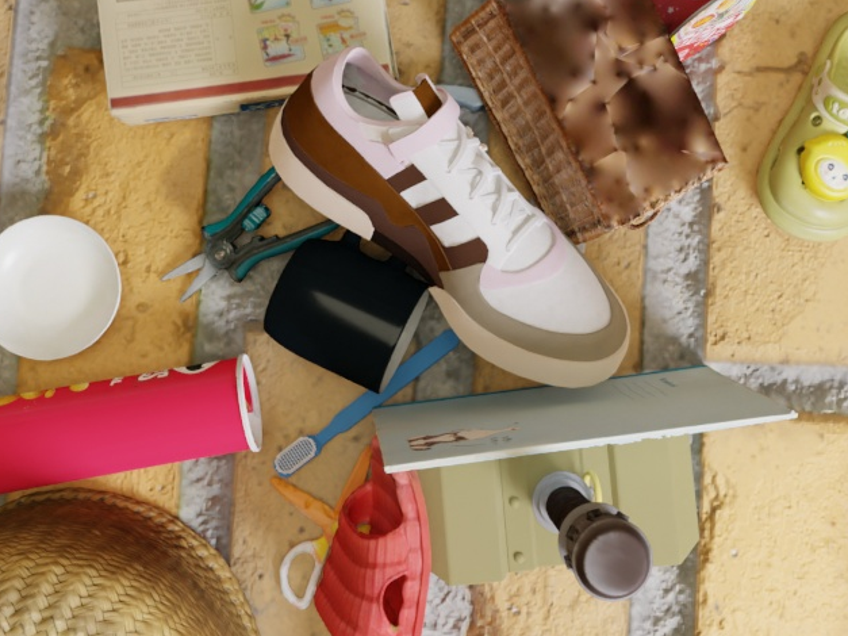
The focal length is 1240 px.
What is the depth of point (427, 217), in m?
0.780
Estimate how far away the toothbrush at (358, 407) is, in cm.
90.7
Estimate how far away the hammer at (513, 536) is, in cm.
75.5
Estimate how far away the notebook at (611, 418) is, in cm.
82.7
